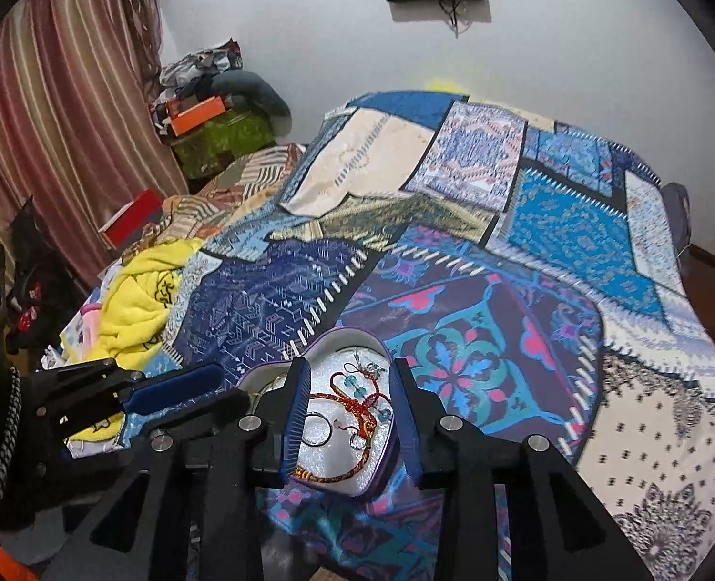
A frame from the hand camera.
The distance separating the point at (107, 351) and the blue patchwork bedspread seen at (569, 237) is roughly 74 centimeters.
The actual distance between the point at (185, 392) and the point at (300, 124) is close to 170 centimeters.
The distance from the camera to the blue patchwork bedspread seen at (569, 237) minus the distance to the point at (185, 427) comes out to 24 centimeters.
